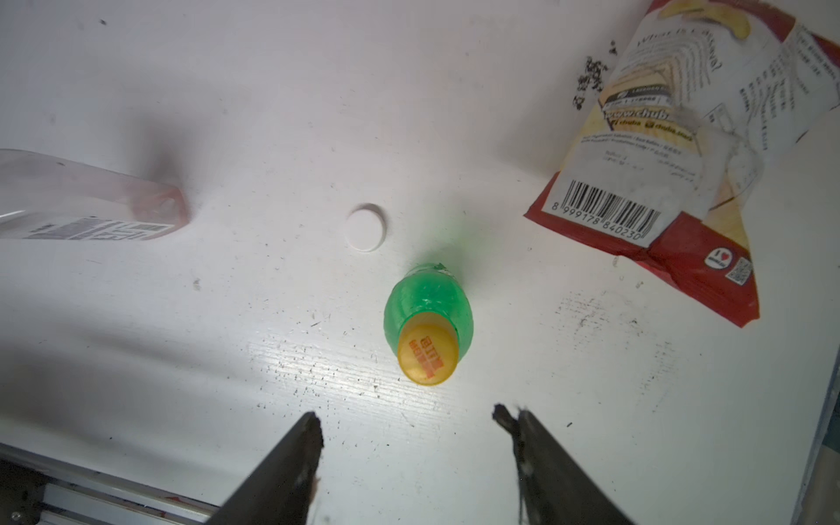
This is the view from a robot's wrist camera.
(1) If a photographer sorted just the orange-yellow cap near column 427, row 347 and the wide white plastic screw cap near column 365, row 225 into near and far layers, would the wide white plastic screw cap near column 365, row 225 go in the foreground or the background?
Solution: the background
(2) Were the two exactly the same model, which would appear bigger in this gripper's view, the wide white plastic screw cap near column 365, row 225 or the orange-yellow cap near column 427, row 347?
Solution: the orange-yellow cap
